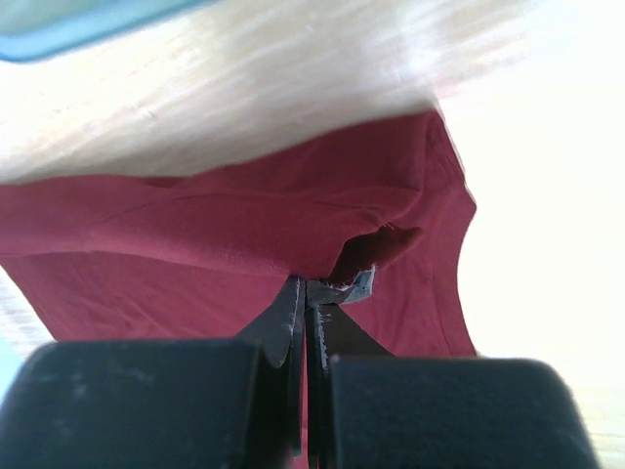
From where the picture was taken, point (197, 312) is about 42.8 cm away.
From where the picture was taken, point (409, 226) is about 25.9 cm away.
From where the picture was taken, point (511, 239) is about 25.1 cm away.
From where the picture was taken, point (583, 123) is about 20.3 cm away.
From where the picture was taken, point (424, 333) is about 31.6 cm away.
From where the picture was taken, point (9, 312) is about 62.2 cm away.
